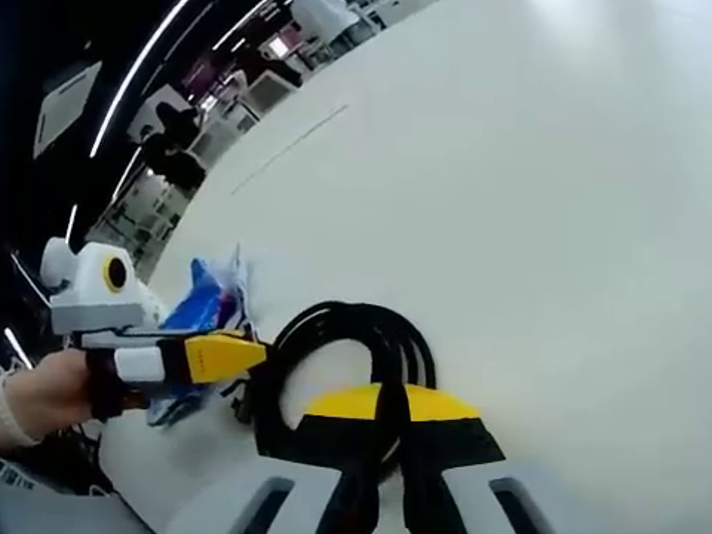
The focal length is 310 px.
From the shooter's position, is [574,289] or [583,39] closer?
[574,289]

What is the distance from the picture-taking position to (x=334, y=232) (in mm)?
250

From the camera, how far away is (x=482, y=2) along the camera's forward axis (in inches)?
17.20

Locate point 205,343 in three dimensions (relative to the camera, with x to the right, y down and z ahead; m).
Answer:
(-0.084, 0.043, 0.156)

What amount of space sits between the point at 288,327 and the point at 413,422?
0.13 metres

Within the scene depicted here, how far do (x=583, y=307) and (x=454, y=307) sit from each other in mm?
61

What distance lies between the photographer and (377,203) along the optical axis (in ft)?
0.77

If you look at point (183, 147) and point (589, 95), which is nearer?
point (589, 95)

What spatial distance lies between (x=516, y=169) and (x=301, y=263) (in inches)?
6.95

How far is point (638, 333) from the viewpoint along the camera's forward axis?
0.261 ft

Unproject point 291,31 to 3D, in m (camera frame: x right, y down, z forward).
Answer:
(-0.755, -2.437, 2.564)

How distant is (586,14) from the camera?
20.1 cm

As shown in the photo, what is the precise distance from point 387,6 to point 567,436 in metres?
3.16

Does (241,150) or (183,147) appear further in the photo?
(183,147)

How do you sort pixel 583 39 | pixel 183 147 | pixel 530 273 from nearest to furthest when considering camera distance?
pixel 530 273, pixel 583 39, pixel 183 147

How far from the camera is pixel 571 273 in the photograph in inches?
4.40

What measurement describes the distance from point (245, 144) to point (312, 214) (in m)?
0.75

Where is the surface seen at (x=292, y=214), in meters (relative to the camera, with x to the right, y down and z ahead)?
(-0.067, -0.055, 0.324)

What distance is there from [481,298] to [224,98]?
12.488 feet

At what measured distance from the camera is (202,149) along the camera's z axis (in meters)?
2.62

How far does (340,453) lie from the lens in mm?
72

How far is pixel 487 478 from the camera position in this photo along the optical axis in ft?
0.18

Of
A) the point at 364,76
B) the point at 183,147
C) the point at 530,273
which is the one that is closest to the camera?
the point at 530,273
